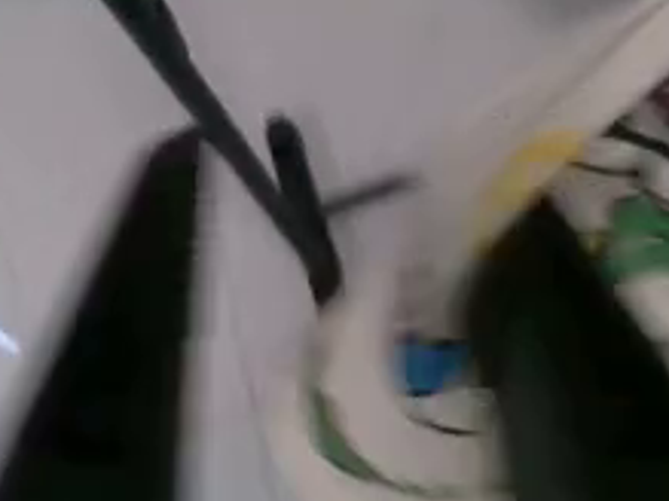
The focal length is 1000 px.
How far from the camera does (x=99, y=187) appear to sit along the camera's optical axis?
119.9cm

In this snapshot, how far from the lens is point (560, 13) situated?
1.172m

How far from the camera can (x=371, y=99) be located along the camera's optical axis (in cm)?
117.7

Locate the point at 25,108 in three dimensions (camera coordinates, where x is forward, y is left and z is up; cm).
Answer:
(125.4, 40.4, 18.5)

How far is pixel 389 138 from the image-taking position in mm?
1154

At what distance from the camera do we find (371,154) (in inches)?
45.40

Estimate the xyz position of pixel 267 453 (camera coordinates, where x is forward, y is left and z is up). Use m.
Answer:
(1.061, 0.073, -0.214)

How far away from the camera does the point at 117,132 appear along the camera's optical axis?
1.217 m

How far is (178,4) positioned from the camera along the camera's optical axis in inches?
50.06

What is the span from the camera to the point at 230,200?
114.8cm

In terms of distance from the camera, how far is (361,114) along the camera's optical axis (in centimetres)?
117.1
